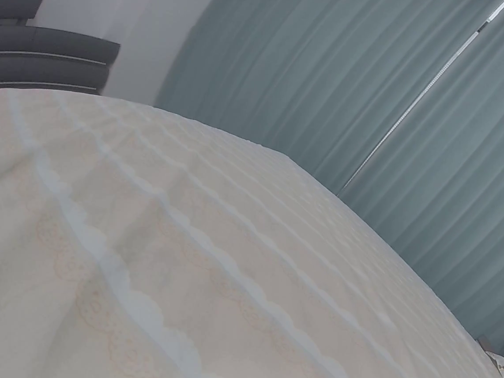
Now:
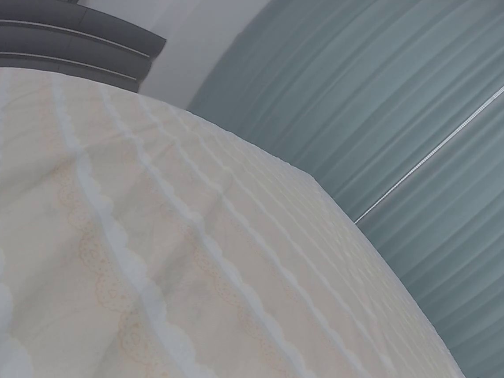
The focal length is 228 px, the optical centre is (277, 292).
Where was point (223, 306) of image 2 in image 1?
[194, 270]
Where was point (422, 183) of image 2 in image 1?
[399, 147]
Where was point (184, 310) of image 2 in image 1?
[149, 276]
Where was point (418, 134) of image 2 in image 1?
[387, 98]
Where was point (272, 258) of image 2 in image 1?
[248, 225]
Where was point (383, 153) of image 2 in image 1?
[356, 123]
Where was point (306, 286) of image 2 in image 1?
[287, 250]
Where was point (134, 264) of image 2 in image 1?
[94, 238]
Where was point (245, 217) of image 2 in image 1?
[214, 190]
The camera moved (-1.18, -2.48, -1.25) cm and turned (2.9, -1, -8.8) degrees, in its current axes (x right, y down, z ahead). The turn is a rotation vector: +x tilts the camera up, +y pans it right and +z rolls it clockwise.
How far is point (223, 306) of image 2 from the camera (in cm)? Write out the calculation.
In image 1: (194, 270)
Lens distortion: small
Corrected for the turn = (194, 270) rotated by (-2.9, 1, 8.8) degrees = (202, 270)
Disparity in y = 270 - 306 = -36 px
Pixels from centre = 270 - 292 = -22 px
Depth = (focal length * move down - pixels from centre * move ahead) / disparity = (228 * (-2.48) - (-22) * (-1.25)) / (-36) = (-565.44 - 27.5) / (-36) = -592.94 / (-36) = 16.5 cm
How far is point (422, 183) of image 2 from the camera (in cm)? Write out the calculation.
In image 1: (399, 147)
Lens distortion: too large to triangulate
Estimated depth ~ 103.8 cm
